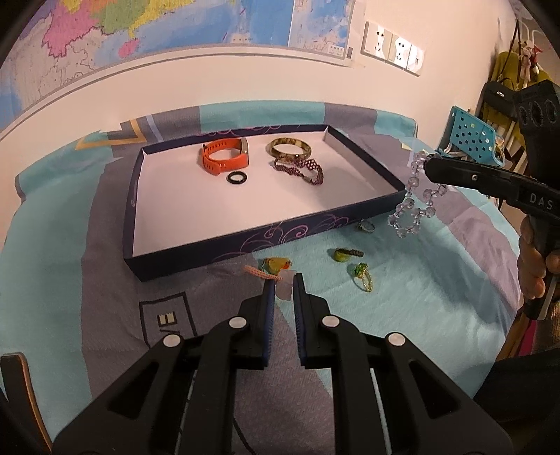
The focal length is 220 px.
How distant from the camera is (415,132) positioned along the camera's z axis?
0.536 m

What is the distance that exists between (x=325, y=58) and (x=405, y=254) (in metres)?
0.393

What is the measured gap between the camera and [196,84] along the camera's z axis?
28.5 cm

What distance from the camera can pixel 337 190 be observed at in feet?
0.829

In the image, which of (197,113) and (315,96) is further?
(315,96)

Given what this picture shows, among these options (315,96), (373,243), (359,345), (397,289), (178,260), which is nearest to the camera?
(359,345)

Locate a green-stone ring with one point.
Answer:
(361, 274)

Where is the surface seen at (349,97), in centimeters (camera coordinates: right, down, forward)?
(15.6, -29.7, 41.8)

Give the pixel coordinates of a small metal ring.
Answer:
(366, 225)

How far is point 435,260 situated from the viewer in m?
0.195

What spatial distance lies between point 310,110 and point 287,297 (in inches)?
15.15

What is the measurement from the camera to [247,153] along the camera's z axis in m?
0.247

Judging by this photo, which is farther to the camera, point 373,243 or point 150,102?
point 150,102

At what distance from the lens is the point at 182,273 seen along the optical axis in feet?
0.511

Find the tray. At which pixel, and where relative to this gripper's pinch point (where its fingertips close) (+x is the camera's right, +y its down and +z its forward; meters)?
(245,241), offset (-0.028, -0.023, 0.032)

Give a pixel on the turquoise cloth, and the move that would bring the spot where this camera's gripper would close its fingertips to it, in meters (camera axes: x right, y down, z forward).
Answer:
(420,301), offset (0.128, 0.035, 0.029)

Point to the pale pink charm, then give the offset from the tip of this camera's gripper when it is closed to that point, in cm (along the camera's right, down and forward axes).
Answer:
[285, 285], offset (0.3, 0.2, -0.2)

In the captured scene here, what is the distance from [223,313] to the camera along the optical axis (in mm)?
140

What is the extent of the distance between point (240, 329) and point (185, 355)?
0.078 feet

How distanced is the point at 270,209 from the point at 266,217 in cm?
1.3

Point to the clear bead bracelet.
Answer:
[407, 205]

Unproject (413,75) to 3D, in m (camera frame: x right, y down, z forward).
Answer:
(0.377, -0.432, 0.416)

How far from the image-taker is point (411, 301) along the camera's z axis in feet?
0.526
